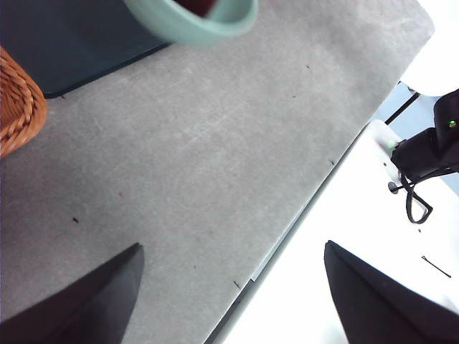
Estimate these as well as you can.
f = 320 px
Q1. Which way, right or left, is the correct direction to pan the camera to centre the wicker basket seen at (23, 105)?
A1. left

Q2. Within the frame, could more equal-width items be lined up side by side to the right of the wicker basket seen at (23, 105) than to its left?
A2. yes

